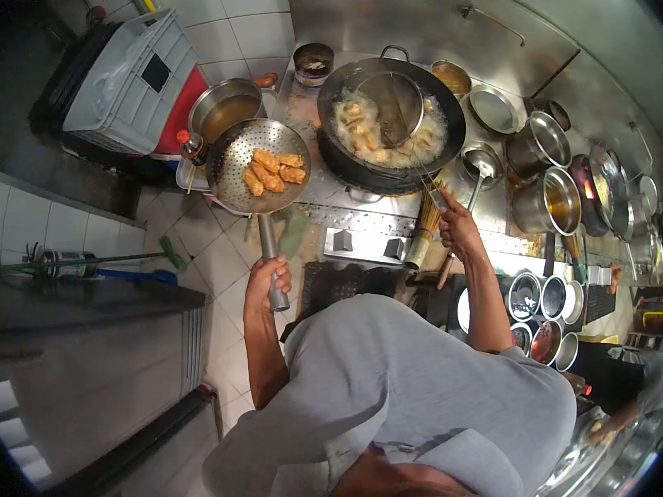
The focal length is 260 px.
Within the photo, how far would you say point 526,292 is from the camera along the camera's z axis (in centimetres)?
62.3

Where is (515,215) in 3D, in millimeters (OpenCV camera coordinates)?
(672, -113, 747)

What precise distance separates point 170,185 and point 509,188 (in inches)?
74.37

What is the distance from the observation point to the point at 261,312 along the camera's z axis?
1.515 feet

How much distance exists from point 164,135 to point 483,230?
1.400 meters

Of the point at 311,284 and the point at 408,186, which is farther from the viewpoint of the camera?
the point at 311,284

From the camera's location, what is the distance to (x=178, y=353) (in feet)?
3.249

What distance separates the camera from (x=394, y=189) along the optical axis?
0.757 metres

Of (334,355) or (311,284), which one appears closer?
(334,355)

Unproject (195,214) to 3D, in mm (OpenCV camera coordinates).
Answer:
(-866, -208, 1442)

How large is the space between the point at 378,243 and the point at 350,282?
0.718 meters

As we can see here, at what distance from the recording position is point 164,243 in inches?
55.70

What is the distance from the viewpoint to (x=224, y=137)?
1.772 feet

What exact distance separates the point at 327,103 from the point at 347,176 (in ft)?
0.784

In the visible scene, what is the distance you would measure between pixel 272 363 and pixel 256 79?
134.9 cm

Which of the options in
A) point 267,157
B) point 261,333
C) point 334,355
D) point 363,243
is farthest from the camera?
point 363,243

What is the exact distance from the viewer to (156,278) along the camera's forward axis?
1353mm

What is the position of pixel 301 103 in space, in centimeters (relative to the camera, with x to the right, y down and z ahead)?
(-11.2, -52.7, 81.6)

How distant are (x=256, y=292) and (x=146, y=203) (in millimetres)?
1540

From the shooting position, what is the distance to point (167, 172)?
1418mm

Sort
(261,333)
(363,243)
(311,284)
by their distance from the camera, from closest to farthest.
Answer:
(261,333), (363,243), (311,284)

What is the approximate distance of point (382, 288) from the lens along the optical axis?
4.698 ft
